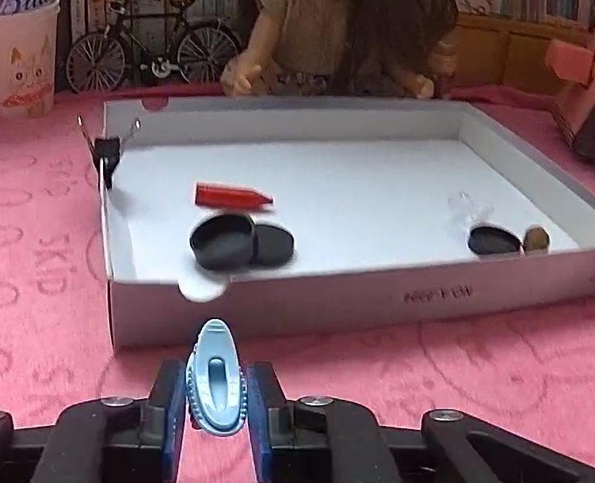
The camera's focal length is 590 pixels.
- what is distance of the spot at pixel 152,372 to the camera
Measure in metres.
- The camera is 0.234 metres from the spot at pixel 152,372.
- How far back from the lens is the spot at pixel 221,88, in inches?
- It's 21.8 inches away.
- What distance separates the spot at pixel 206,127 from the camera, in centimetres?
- Its depth is about 43.5 centimetres.
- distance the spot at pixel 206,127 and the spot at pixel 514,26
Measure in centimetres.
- About 41.1 centimetres apart.
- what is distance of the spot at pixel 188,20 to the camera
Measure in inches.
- Somewhere near 21.7 inches.
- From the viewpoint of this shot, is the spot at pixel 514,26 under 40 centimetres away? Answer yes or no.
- no
